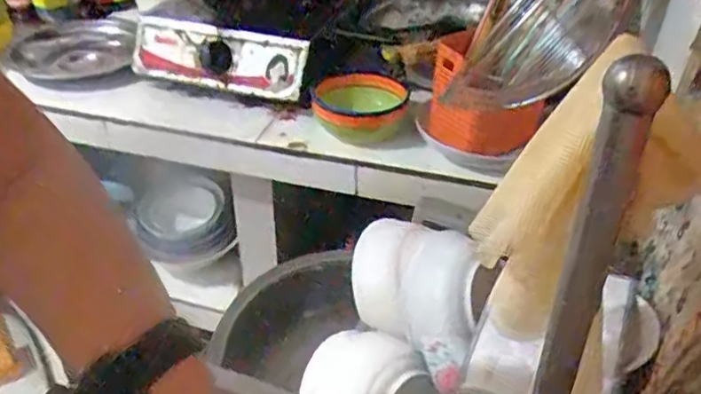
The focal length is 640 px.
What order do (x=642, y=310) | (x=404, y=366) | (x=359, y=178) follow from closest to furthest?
(x=642, y=310), (x=404, y=366), (x=359, y=178)

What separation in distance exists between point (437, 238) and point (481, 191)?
4.95 inches

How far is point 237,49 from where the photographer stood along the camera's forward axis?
914 millimetres

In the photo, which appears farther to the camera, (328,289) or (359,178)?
(359,178)

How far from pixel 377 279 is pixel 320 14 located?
424 millimetres

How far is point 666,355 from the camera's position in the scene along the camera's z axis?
0.438 metres

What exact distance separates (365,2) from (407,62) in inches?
4.25

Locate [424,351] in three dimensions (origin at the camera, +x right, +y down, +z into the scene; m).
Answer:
(0.066, 0.138, 0.572)

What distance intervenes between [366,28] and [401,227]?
33.9 cm

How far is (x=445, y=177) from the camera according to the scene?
818 mm

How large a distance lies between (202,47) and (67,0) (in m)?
0.374

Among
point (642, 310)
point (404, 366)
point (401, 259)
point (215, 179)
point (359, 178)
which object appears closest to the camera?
point (642, 310)

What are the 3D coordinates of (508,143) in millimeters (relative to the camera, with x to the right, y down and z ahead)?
(213, -73, 870)

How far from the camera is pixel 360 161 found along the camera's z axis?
87.7cm

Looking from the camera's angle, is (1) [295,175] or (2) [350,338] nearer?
(2) [350,338]

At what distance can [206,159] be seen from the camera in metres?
0.947

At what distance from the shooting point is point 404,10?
3.362 feet

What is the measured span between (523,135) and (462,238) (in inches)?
8.16

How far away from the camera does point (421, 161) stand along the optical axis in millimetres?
833

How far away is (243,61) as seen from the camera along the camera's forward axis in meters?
0.912

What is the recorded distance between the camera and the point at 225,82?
0.929m

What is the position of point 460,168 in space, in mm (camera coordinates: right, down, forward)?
(139, -36, 810)

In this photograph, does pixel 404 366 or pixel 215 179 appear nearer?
pixel 404 366
